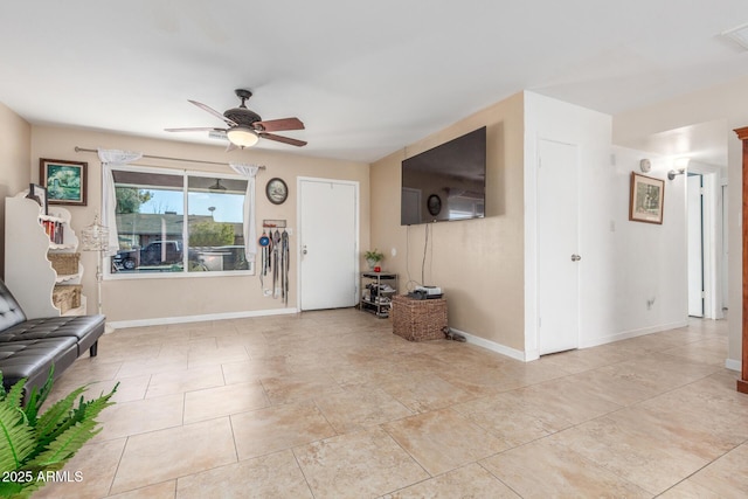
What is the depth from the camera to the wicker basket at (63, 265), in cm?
396.3
